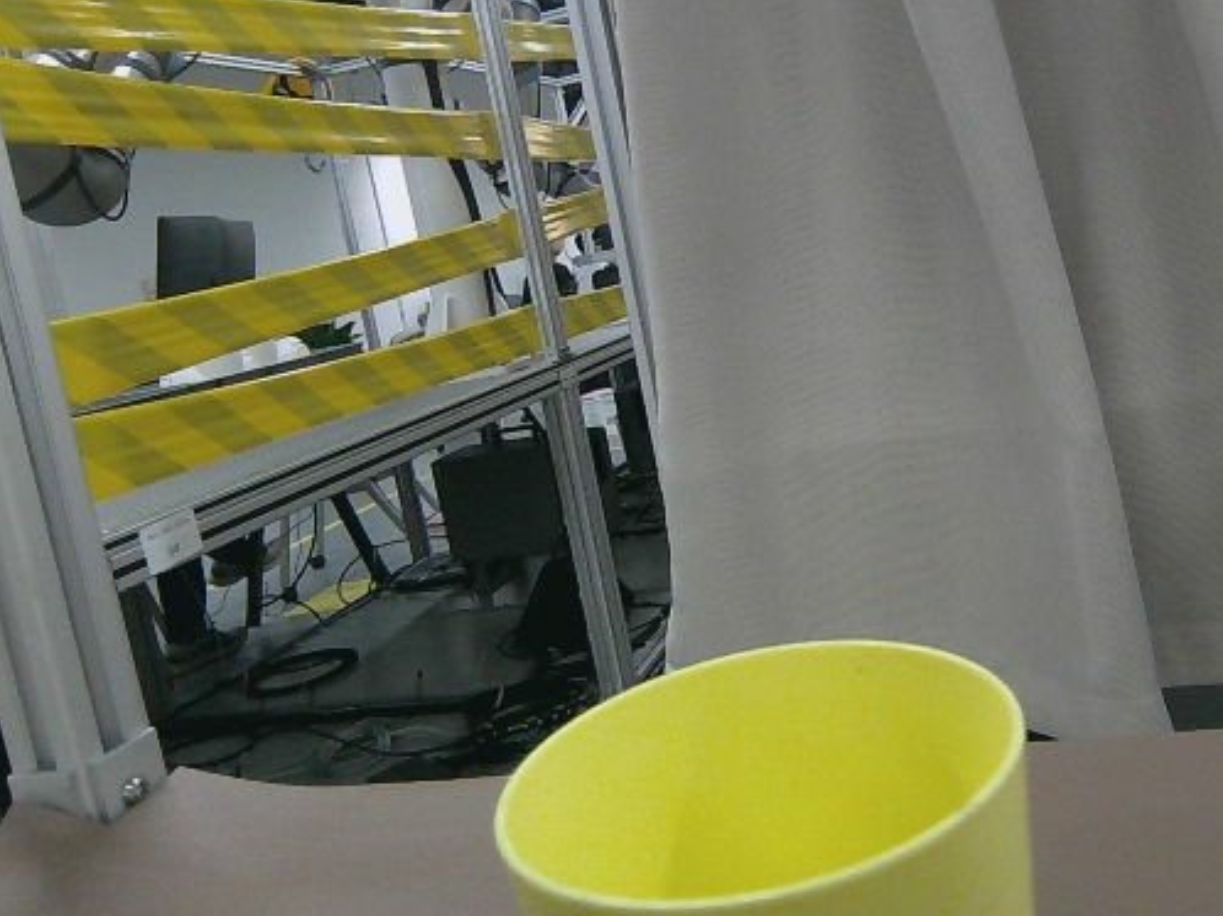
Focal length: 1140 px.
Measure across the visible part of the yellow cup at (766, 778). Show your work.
Actual size ≈ 7.5 cm
Opposite edges: (512, 778), (1022, 778)
Size in pixels = 1022 - 512 = 510 px
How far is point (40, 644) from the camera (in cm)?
38.1
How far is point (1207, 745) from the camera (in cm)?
31.2
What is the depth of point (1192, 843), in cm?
27.9
